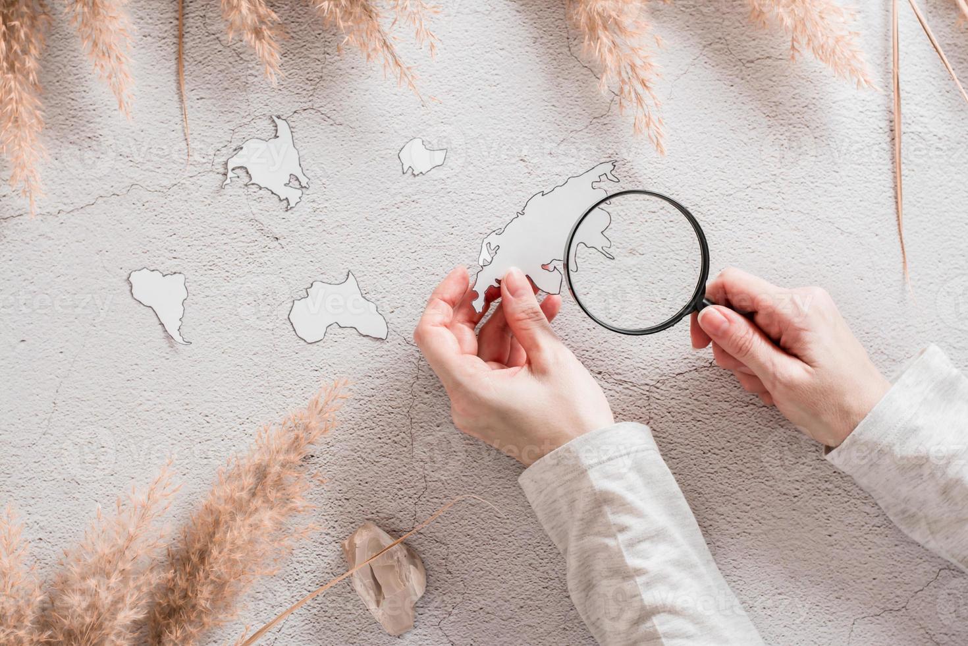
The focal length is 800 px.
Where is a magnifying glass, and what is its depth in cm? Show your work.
Location: (638, 264)
Opposite edges: (570, 233), (710, 302)
Size in the image = √((710 - 570)² + (302 - 233)²) = 156 px
Physical size ≈ 9.7 cm
Depth = focal length · physical size / size in the image = 800 · 9.7 / 156 = 49.7 cm
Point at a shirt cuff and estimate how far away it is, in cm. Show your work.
Location: (588, 458)
Opposite edges: (522, 485), (650, 431)
Size in the image = √((650 - 522)² + (485 - 431)²) = 139 px
Physical size ≈ 8.5 cm
Depth = focal length · physical size / size in the image = 800 · 8.5 / 139 = 48.9 cm
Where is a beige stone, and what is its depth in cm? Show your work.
Location: (385, 577)
Opposite edges: (362, 524), (409, 629)
Size in the image = √((409 - 362)² + (629 - 524)²) = 115 px
Physical size ≈ 7.5 cm
Depth = focal length · physical size / size in the image = 800 · 7.5 / 115 = 52.2 cm
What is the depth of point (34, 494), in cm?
53.5
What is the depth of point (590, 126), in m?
0.537
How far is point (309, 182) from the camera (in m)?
0.537
